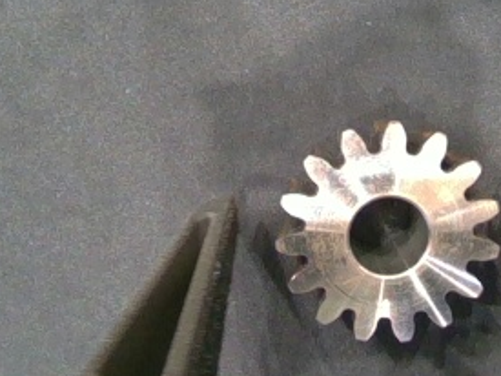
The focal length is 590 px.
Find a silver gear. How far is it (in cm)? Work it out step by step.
Location: (388, 176)
Endpoints: (387, 126), (387, 318)
Span in pixels = 318 − 126 = 192 px
Real span ≈ 3.7 cm
Depth = focal length × real span ÷ span in pixels = 590 × 3.7 ÷ 192 = 11.4 cm
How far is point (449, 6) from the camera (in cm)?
12.6
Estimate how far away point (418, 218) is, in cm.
11.7
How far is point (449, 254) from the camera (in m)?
0.11
